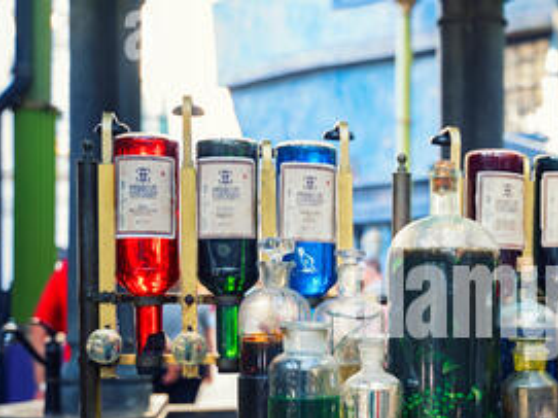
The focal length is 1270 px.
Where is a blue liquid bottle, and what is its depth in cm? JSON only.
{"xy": [307, 215], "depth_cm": 158.5}
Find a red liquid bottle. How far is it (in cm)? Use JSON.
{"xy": [147, 235], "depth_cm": 157.0}
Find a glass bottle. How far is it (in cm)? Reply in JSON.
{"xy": [445, 324], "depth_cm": 148.6}
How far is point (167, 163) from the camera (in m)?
1.573
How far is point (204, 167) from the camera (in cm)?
157.0
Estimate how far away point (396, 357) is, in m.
1.509
